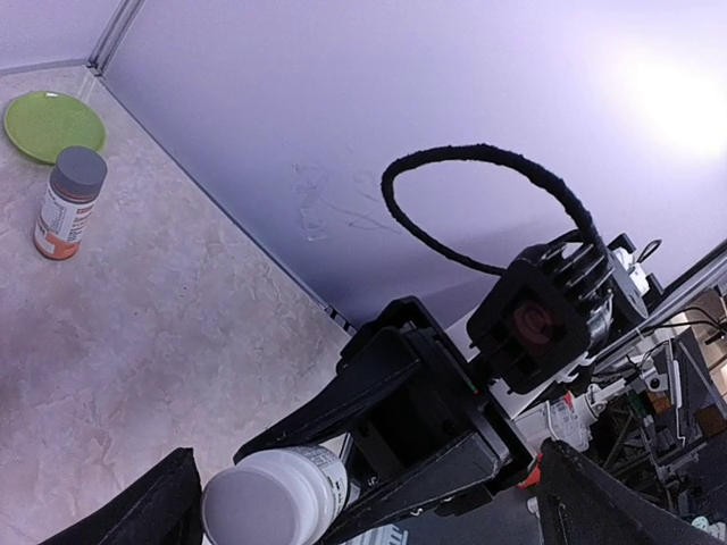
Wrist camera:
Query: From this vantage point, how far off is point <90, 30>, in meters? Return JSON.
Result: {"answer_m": 0.49}
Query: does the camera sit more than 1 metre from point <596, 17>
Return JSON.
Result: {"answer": false}
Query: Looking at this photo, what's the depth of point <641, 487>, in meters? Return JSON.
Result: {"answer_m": 2.42}
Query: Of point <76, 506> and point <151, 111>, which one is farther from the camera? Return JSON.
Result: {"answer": "point <151, 111>"}
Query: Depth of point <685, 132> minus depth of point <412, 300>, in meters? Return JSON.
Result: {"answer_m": 0.26}
